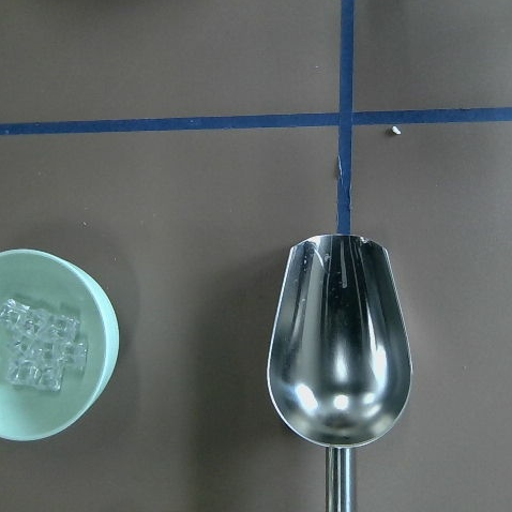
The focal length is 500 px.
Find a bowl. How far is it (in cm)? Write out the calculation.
Pixel: (15, 412)
Endpoints: (33, 250), (33, 439)
Span in pixels = 439 − 250 = 189 px
Physical span ≈ 13.6 cm
Distance = focal length × physical span / span in pixels = 500 × 13.6 / 189 = 36.0 cm
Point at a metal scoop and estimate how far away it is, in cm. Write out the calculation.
Pixel: (339, 370)
Endpoints: (267, 373), (410, 373)
Span in pixels = 410 − 267 = 143 px
Physical span ≈ 9.8 cm
Distance = focal length × physical span / span in pixels = 500 × 9.8 / 143 = 34.3 cm
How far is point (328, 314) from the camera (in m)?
0.354
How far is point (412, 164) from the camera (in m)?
0.373
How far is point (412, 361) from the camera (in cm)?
36.8
